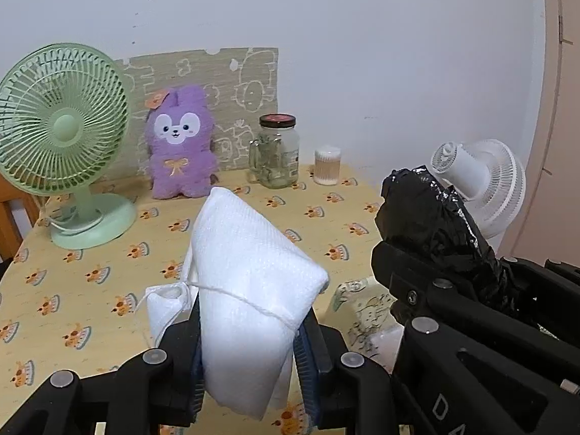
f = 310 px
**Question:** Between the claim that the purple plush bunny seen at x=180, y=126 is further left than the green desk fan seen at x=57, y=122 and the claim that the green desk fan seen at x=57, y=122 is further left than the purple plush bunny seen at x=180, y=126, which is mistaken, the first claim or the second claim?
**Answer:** The first claim

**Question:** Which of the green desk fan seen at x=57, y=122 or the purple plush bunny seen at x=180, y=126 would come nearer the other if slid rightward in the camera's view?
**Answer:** The green desk fan

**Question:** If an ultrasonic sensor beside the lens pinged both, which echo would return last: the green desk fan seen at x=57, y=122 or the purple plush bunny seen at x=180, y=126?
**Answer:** The purple plush bunny

